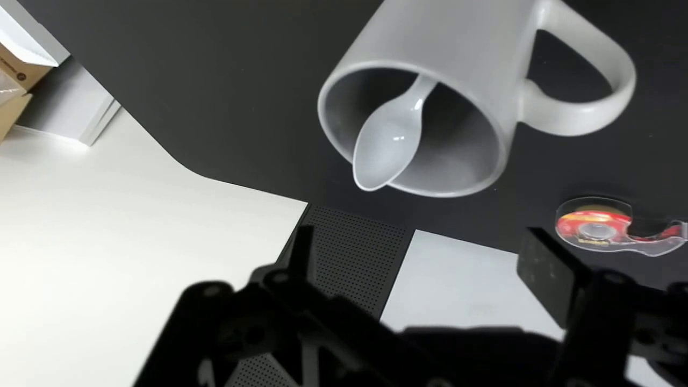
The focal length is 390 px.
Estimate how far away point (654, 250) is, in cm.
34.9
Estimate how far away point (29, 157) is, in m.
1.539
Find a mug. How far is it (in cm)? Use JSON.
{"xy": [454, 41], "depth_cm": 15.4}
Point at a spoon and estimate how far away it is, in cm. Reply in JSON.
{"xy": [388, 140], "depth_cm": 20.9}
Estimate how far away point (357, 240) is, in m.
1.024
